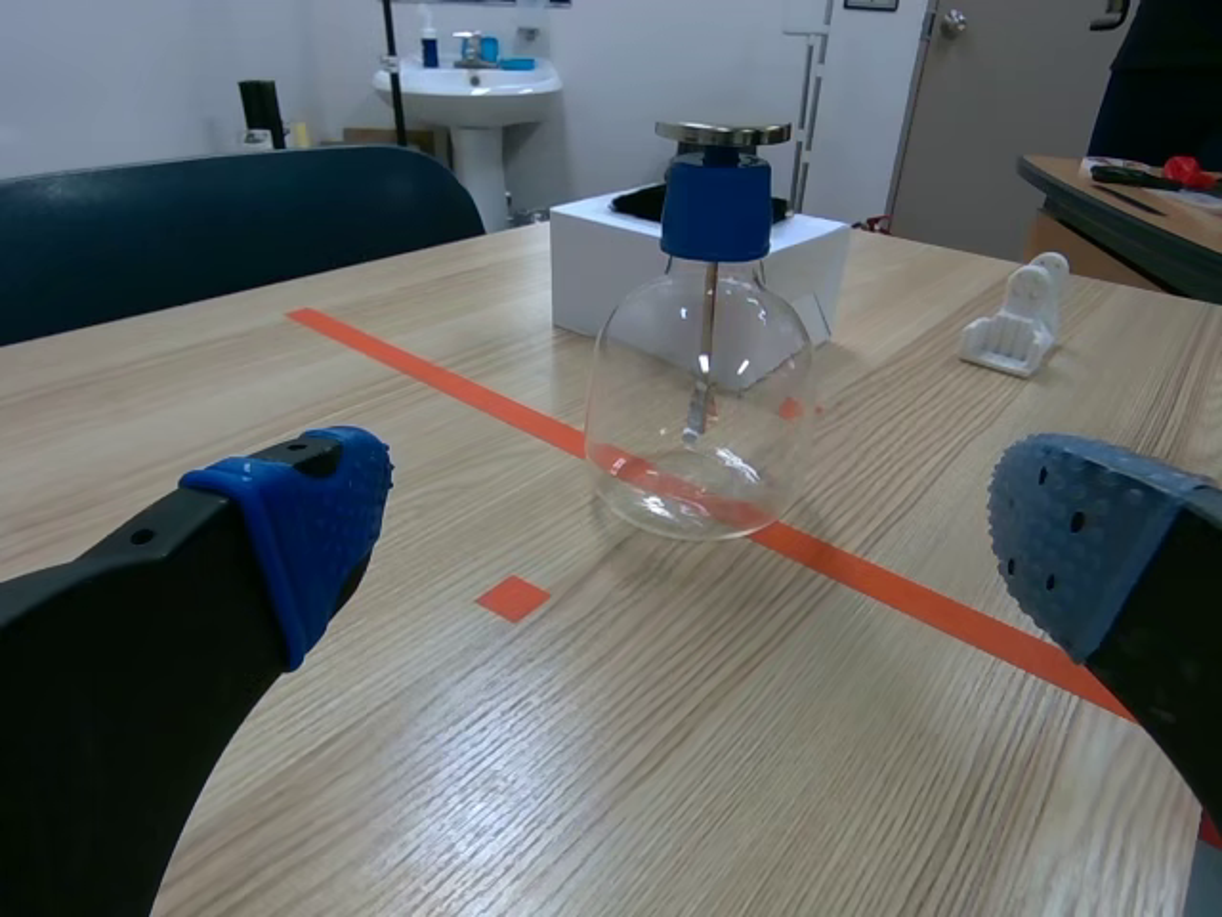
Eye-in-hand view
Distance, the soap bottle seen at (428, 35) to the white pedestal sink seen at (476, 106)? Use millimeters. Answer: 379mm.
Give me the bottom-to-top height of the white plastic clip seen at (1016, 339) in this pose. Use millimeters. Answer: 57mm.
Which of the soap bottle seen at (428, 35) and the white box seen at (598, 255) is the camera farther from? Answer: The soap bottle.
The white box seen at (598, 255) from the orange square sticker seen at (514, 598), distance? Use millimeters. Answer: 263mm.
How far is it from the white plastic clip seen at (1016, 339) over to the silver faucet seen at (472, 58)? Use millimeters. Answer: 2395mm.
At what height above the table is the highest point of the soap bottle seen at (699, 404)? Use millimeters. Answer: 146mm.
